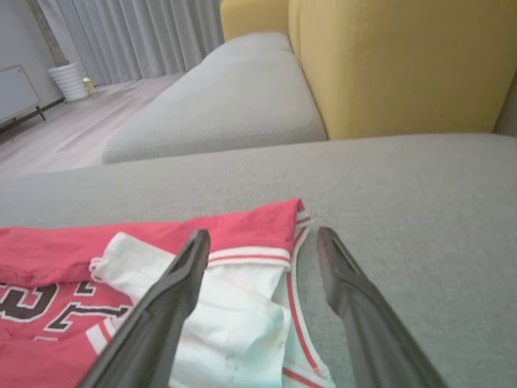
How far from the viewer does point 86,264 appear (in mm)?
221

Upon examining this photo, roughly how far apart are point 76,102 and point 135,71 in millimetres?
960

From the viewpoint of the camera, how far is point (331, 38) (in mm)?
554

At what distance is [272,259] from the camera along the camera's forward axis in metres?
0.19

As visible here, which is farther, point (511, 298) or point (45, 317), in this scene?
point (45, 317)

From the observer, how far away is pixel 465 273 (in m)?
0.19

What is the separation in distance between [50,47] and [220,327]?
387.4 cm

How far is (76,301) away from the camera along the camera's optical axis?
21.1 cm

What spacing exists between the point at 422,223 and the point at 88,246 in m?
0.31

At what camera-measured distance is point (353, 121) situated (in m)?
0.53

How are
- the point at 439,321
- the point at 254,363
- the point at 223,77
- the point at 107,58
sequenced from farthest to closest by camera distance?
the point at 107,58, the point at 223,77, the point at 439,321, the point at 254,363

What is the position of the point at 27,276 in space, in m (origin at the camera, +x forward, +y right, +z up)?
(0.221, -0.204, -0.072)

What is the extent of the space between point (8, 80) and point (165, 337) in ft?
10.15

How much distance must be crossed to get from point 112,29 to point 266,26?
86.02 inches

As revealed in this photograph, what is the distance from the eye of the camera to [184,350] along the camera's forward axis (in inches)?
5.88

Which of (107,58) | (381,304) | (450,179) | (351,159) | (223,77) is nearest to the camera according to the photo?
(381,304)

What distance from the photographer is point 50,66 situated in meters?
3.04

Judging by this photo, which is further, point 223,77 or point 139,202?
point 223,77

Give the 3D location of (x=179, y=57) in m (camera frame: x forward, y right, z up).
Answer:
(3.554, -1.018, 1.767)

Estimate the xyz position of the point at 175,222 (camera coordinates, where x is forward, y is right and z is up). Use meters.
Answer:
(0.252, -0.079, -0.028)

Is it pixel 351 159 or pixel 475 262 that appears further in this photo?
pixel 351 159

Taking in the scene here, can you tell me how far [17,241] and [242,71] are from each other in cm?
91.9

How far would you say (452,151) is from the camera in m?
0.35
